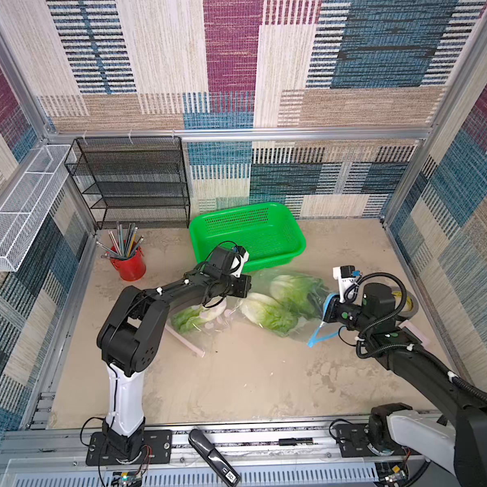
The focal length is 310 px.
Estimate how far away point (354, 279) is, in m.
0.764
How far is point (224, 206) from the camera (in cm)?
121.3
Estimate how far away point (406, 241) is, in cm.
115.3
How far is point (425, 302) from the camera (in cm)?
104.7
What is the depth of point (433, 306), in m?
1.009
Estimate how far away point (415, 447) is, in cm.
57.7
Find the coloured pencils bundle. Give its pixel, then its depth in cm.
(129, 246), 102.3 cm
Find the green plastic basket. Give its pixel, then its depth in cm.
(266, 233), 119.0 cm
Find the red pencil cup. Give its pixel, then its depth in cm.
(132, 268), 106.0 cm
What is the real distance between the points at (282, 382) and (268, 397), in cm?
6.1
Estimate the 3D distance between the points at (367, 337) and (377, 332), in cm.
2.4
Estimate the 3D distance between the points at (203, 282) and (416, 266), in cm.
81.4
